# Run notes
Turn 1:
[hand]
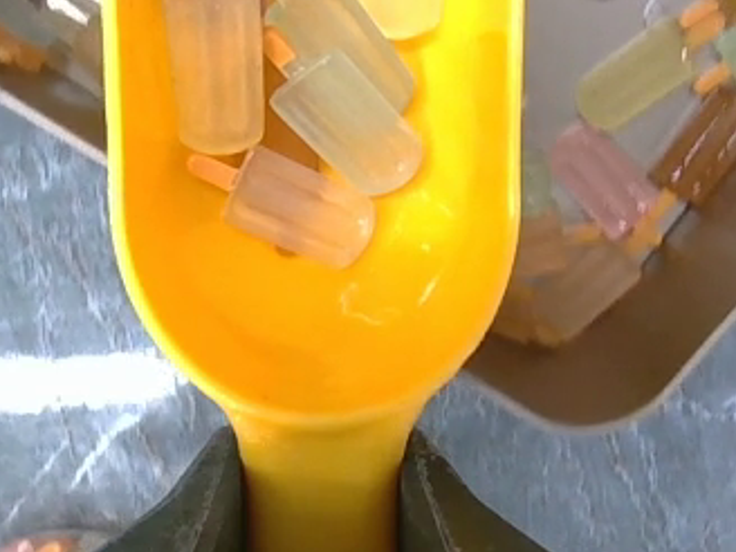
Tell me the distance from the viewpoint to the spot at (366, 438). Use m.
0.120 meters
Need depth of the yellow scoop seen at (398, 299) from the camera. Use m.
0.132 meters
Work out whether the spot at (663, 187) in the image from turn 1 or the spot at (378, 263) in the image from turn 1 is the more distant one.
the spot at (663, 187) in the image from turn 1
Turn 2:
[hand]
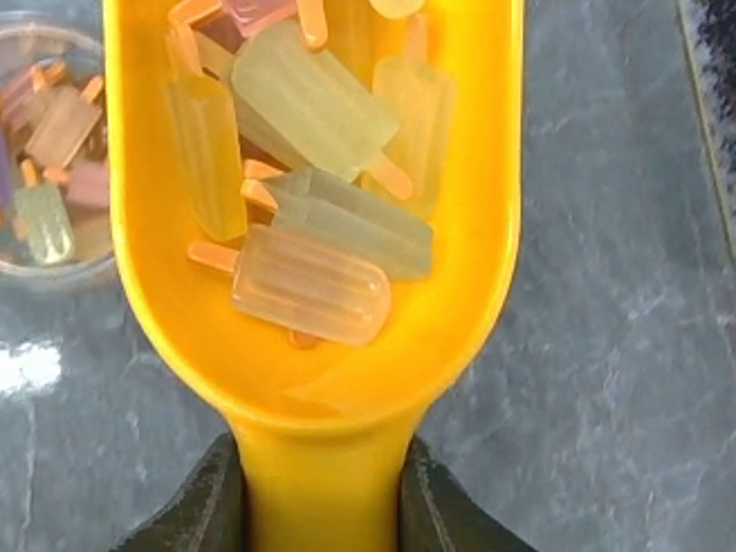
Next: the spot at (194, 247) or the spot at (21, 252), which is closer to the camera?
the spot at (194, 247)
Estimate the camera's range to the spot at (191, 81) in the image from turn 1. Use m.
0.134 meters
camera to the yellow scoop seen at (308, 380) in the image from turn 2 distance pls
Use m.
0.127 meters
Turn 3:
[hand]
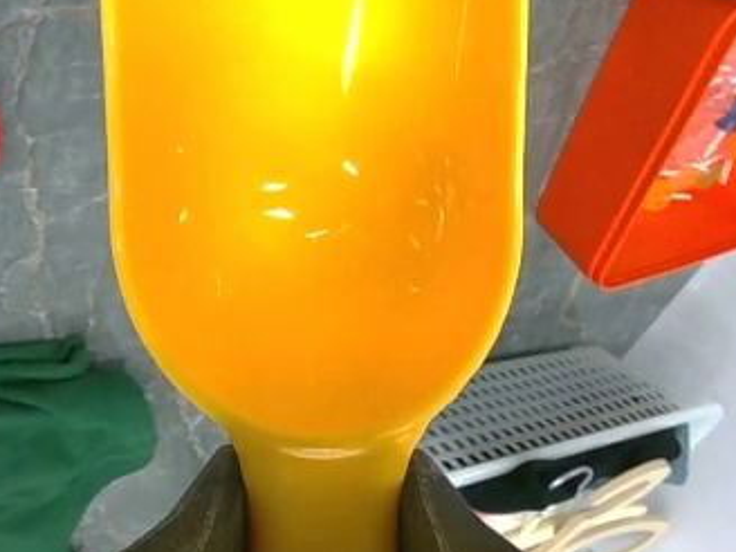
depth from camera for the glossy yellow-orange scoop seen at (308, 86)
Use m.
0.135 meters
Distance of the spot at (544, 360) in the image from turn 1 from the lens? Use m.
0.218 meters
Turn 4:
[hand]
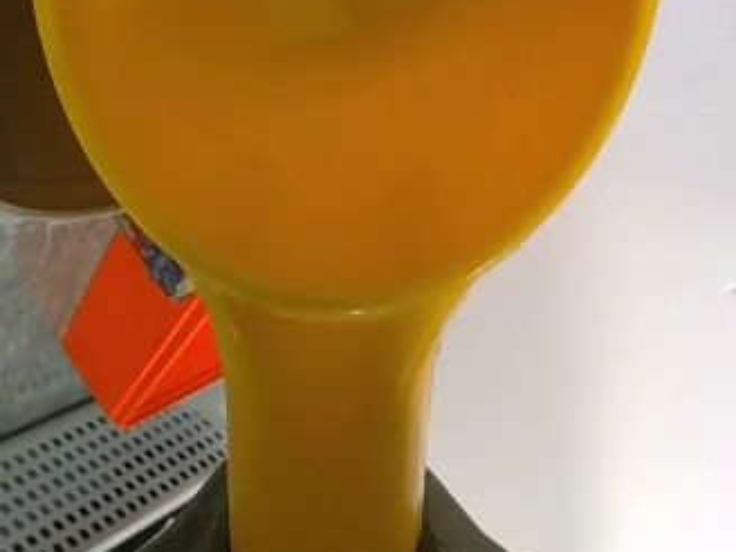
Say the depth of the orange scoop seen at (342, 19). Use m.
0.082 meters
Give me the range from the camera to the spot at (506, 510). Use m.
0.109 meters
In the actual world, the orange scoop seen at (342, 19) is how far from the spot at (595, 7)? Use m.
0.023 meters
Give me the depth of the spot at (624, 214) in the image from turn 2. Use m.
0.381 meters
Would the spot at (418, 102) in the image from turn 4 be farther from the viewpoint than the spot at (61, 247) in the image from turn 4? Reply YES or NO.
NO
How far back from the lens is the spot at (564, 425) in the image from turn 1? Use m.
0.186 meters
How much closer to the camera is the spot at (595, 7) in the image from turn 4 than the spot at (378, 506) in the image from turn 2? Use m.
0.041 meters
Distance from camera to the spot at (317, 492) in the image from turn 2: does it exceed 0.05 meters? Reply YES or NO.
YES
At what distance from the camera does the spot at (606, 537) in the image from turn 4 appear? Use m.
0.638 meters
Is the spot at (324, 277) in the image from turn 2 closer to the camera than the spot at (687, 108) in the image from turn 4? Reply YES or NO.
YES
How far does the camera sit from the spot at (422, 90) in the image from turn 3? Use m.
0.132 meters
